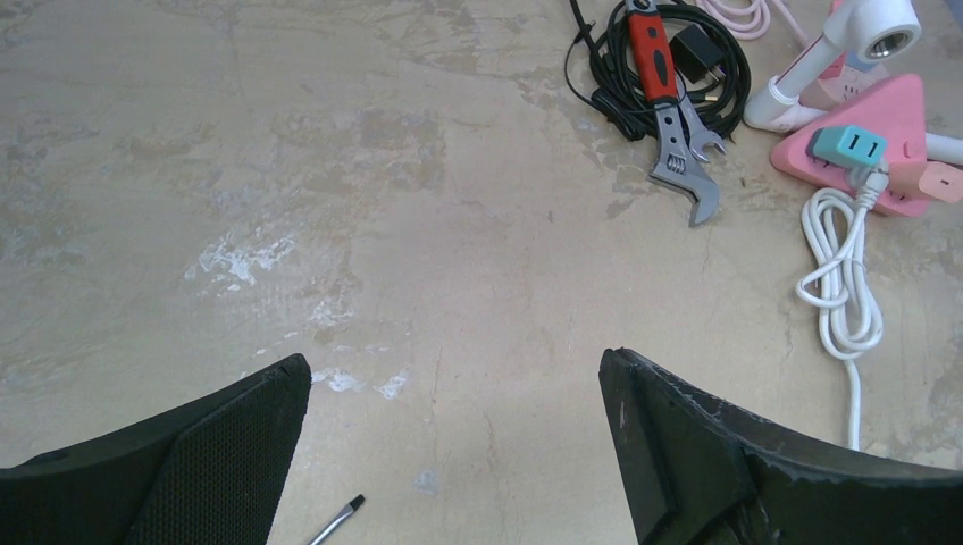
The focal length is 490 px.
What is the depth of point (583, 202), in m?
0.434
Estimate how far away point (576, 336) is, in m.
0.391
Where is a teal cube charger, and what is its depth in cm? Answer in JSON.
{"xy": [847, 147], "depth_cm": 41.3}
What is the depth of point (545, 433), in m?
0.362
